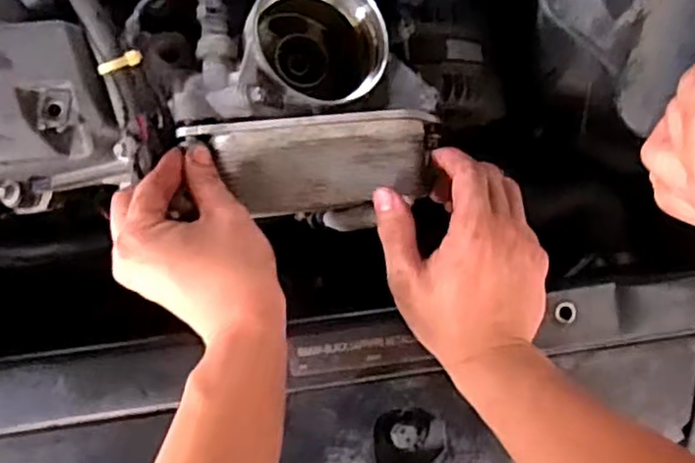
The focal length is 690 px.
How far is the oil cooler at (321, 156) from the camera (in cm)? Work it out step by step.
Edge pixels: (177, 138), (435, 117)
Real span ≈ 16.8 cm
Apparent span = √((435 - 177)² + (138 - 117)²) = 259 px
Distance = focal length × real span / apparent span = 690 × 16.8 / 259 = 44.8 cm
